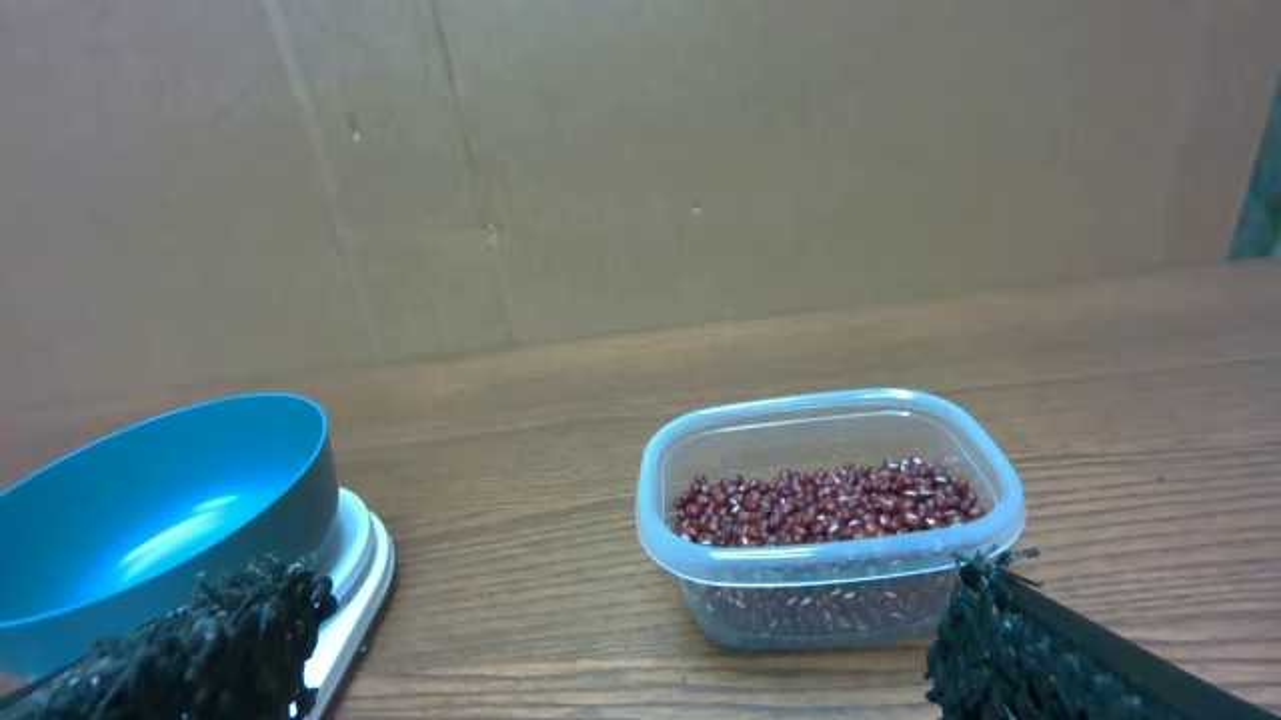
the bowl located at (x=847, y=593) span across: 5.9 inches
